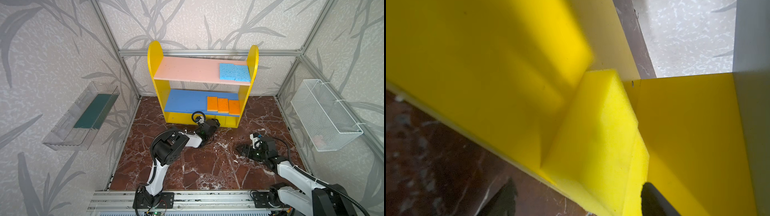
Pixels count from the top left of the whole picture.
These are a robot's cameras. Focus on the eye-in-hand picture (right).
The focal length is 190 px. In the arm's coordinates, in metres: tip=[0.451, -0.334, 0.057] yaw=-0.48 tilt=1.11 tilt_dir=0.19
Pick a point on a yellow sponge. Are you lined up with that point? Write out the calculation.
Yellow sponge: at (594, 140)
Going straight down, the gripper lands at: (517, 179)
Error right in the picture ≈ 0.026 m
Error up in the picture ≈ 0.021 m
Picture right, in the arm's axes = (cos(yaw), sin(yaw)) = (cos(-0.48), sin(-0.48)) = (0.887, -0.462)
Picture up, in the arm's axes = (-sin(yaw), cos(yaw)) = (0.462, 0.887)
Move = error right × picture right + error up × picture up = 0.026 × (0.887, -0.462) + 0.021 × (0.462, 0.887) = (0.033, 0.007) m
Goal = tip + move = (0.451, -0.334) + (0.033, 0.007) = (0.484, -0.327) m
Distance to move = √(0.033² + 0.007²) = 0.034 m
Lined up (within 0.02 m)? 0.034 ≥ 0.02, so no
